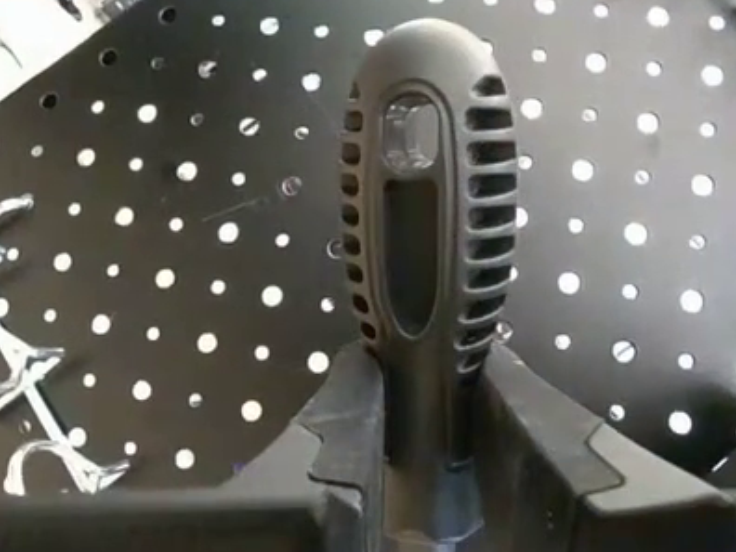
Camera-to-point at (411, 528) range?
=> It's roughly 10.0cm from the lens.
What's the distance from my viewpoint to the point at (575, 110)?
=> Its depth is about 19.1cm.
What distance is the point at (649, 391) from the camera at?
=> Roughly 18.0cm from the viewpoint.
What's the depth to the point at (391, 428)?
=> Looks like 9.7cm.
please estimate depth for the point at (627, 422)
=> Somewhere near 17.9cm.
How far is the point at (183, 242) away from the point at (649, 391)?
=> Around 15.3cm.
